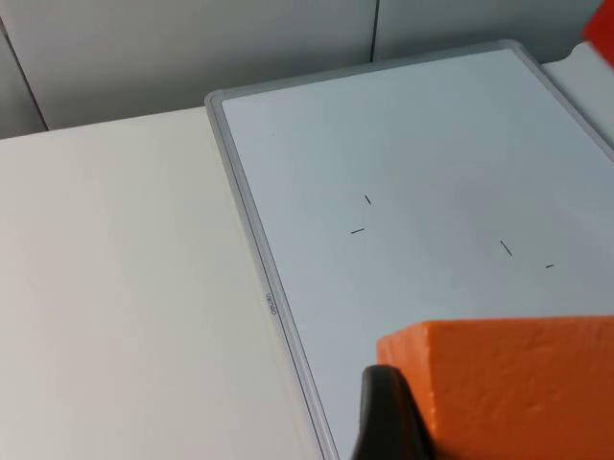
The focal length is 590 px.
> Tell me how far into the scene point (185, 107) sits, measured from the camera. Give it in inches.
28.1 in.
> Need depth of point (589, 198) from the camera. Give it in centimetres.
57.1 cm.
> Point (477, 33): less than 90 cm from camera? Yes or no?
Yes.
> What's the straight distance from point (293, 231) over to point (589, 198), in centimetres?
28.8 cm.
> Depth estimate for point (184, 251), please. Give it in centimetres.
53.0 cm.
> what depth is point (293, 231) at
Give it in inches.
21.3 in.
